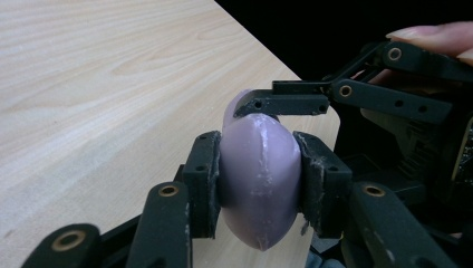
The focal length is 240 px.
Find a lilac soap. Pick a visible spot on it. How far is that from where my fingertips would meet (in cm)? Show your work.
Where the fingertips would meet: pixel (257, 150), depth ≈ 11.4 cm
Lilac soap: pixel (260, 153), depth ≈ 7.8 cm
Ahead = object depth − fingertip depth = 7.8 − 11.4 = -3.6 cm
Right of the fingertips ≈ -0.2 cm
Down from the fingertips ≈ -0.1 cm
Straight-line distance = √(ahead² + right² + down²) = √((-3.6)² + (-0.2)² + (-0.1)²) = 3.6 cm
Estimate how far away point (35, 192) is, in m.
0.153
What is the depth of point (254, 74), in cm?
38.4
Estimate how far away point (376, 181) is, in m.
0.121
